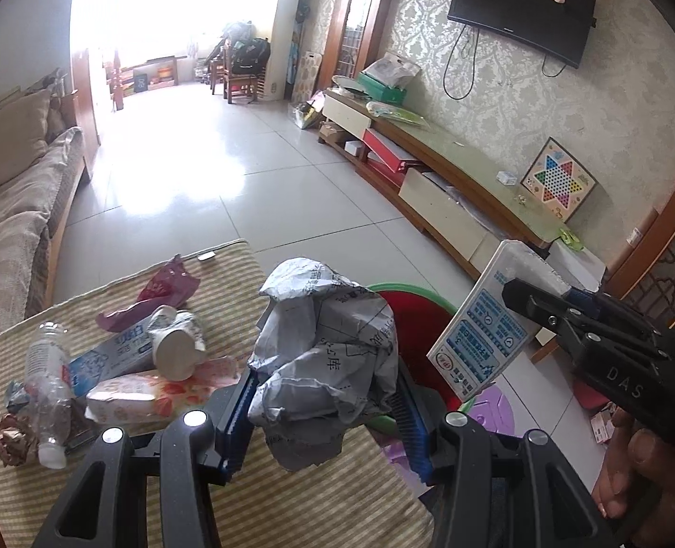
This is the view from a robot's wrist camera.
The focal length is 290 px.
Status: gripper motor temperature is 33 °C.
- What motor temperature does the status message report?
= The reported gripper motor temperature is 33 °C.
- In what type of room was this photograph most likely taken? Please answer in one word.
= Lounge
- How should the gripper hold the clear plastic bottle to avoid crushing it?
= Gently, around its body.
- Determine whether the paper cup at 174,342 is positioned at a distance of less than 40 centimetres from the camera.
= Yep
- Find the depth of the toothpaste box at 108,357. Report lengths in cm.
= 23.1
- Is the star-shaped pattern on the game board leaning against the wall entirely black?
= No, it is multicoloured.
